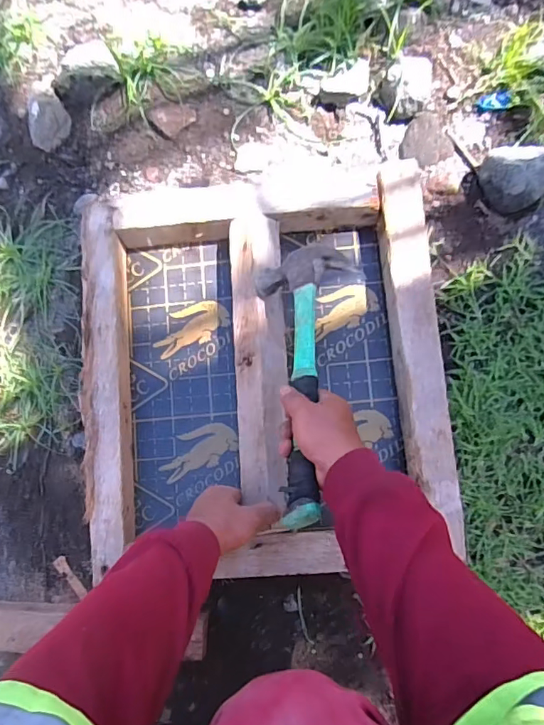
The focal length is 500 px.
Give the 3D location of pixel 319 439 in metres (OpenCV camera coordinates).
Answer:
(0.041, 0.075, 0.454)

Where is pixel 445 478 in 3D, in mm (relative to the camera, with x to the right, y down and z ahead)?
(201, 142, 585)

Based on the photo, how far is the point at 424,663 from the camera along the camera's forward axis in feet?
1.02

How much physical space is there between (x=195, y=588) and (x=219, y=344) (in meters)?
0.36

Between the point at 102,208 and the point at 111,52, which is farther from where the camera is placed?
the point at 111,52

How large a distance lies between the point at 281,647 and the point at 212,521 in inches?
9.58

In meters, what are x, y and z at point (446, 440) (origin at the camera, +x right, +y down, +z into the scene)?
(0.202, 0.099, 0.598)

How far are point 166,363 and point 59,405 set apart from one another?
17.0 cm

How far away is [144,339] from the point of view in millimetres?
682

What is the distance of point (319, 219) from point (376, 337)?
170mm

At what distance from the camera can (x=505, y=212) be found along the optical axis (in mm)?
800

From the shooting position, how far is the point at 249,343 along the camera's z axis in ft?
2.02

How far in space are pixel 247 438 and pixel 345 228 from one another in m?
0.33

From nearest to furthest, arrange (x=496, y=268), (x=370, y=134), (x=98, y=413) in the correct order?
(x=98, y=413) → (x=496, y=268) → (x=370, y=134)

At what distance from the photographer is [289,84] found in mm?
866

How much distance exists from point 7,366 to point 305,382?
0.47 metres

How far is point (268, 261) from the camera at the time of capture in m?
0.66

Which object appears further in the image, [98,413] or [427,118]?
[427,118]

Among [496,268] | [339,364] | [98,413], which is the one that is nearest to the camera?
[98,413]

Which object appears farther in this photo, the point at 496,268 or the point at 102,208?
the point at 496,268

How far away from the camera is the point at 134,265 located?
0.72m

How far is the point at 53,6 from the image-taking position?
35.82 inches

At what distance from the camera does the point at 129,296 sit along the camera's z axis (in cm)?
70.3
